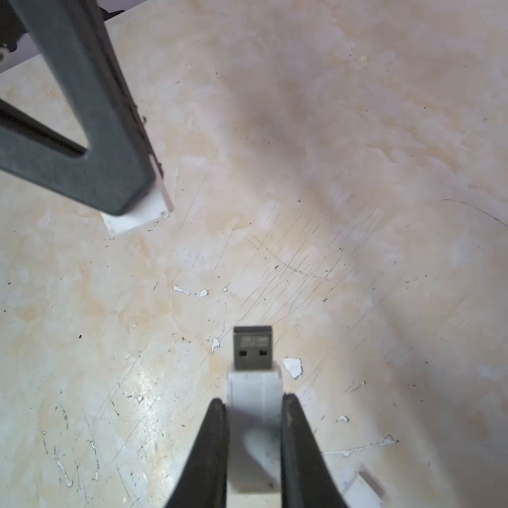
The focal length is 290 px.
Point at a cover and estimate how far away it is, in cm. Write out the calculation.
Location: (137, 219)
Edges: (116, 235), (163, 180)
Apparent span = √((163 − 116)² + (235 − 180)²) = 72 px
Actual span ≈ 1.9 cm
Distance from the camera = focal length × actual span / apparent span = 290 × 1.9 / 72 = 7.7 cm
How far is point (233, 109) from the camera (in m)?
0.28
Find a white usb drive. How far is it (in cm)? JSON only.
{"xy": [252, 389], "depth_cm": 9.2}
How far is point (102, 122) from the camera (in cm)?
6.7
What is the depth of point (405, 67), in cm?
26.2
